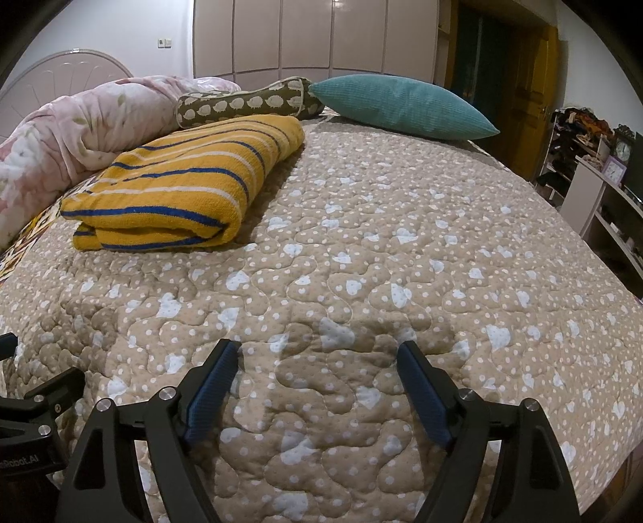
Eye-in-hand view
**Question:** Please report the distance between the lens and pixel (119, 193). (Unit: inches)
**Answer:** About 5.6 inches.

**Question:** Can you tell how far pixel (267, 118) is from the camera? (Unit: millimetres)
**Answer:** Around 251 millimetres.

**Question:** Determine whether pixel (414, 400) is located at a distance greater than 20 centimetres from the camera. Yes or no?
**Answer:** No.

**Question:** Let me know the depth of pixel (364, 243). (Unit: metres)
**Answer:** Roughly 0.166 metres.

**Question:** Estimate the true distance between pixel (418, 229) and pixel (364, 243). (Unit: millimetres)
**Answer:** I'd say 54 millimetres.

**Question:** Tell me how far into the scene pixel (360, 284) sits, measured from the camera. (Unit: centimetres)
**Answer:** 14.0 centimetres.

